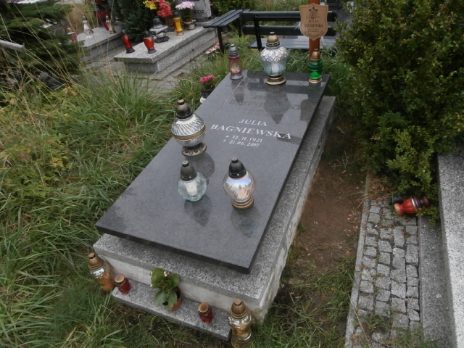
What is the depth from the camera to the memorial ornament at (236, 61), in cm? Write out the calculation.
Opposite edges: (232, 43), (237, 79)
True size across the view ≈ 28.9 cm
Apparent size = √((237 − 232)² + (79 − 43)²) = 36 px
Focal length ≈ 320 px
Depth = focal length × true size ÷ apparent size = 320 × 28.9 ÷ 36 = 256.9 cm
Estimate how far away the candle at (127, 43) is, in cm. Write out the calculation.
Opposite edges: (122, 30), (132, 52)
True size across the view ≈ 32.4 cm
Apparent size = √((132 − 122)² + (52 − 30)²) = 24 px
Depth = focal length × true size ÷ apparent size = 320 × 32.4 ÷ 24 = 432.0 cm
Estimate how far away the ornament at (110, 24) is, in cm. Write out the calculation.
Opposite edges: (107, 16), (112, 34)
True size across the view ≈ 28.0 cm
Apparent size = √((112 − 107)² + (34 − 16)²) = 19 px
Depth = focal length × true size ÷ apparent size = 320 × 28.0 ÷ 19 = 471.6 cm
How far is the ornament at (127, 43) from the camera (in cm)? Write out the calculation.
Opposite edges: (122, 30), (132, 52)
True size across the view ≈ 32.2 cm
Apparent size = √((132 − 122)² + (52 − 30)²) = 24 px
Depth = focal length × true size ÷ apparent size = 320 × 32.2 ÷ 24 = 429.3 cm
